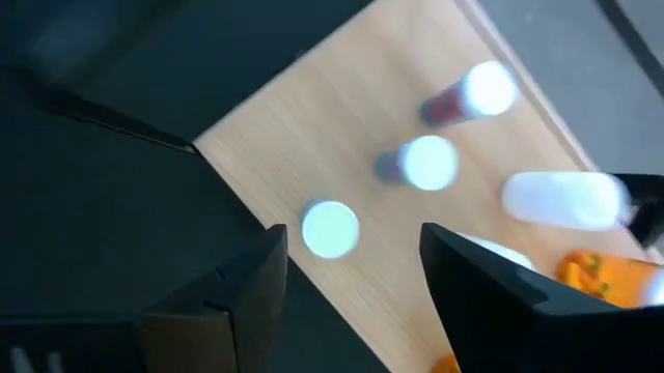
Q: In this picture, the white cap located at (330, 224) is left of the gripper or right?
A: left
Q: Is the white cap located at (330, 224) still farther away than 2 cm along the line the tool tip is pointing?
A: yes
